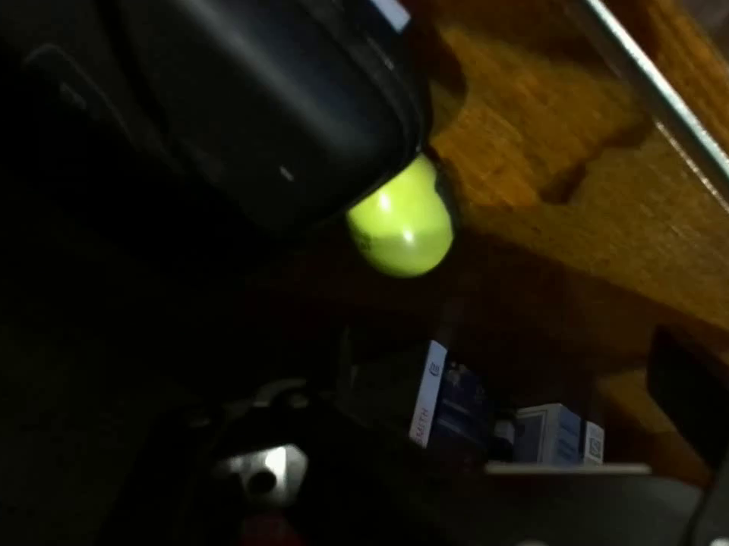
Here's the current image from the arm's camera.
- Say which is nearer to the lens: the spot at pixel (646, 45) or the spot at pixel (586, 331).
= spot at pixel (646, 45)
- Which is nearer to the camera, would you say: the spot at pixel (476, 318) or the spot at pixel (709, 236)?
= spot at pixel (709, 236)
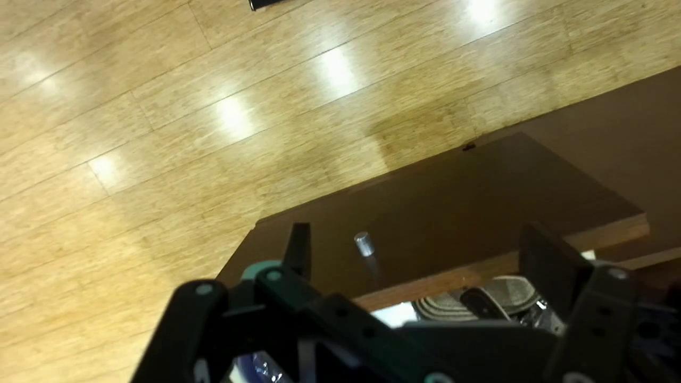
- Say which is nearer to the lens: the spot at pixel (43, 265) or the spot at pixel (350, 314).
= spot at pixel (350, 314)
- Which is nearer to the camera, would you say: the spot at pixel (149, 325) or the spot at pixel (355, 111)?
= spot at pixel (355, 111)
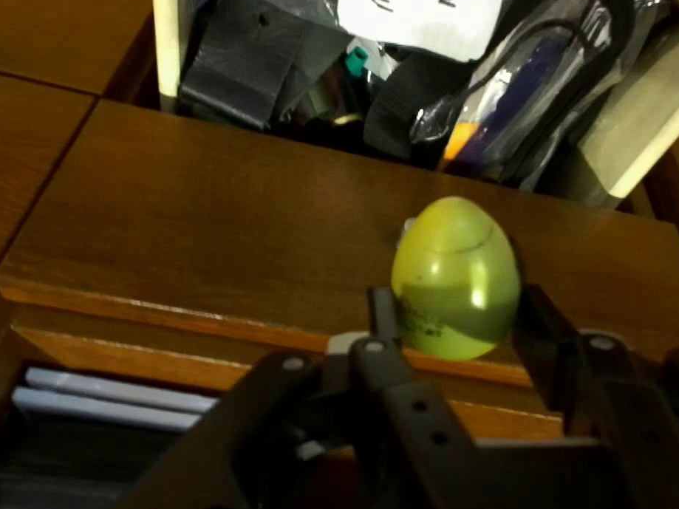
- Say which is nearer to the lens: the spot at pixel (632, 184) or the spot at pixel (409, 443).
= spot at pixel (409, 443)
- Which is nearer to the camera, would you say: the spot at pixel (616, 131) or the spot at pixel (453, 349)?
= spot at pixel (453, 349)
